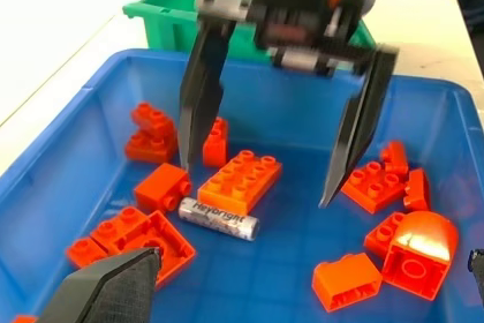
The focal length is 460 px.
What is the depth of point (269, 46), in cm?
23.0
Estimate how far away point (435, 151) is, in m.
0.291
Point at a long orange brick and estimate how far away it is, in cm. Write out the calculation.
Pixel: (241, 180)
Edge pixels: (222, 167), (259, 199)
Span in pixels = sqrt((259 - 222)^2 + (199 - 167)^2) = 49 px
Real span ≈ 3.0 cm
Depth = focal length * real span / span in pixels = 460 * 3.0 / 49 = 28.2 cm
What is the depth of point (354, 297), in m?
0.223
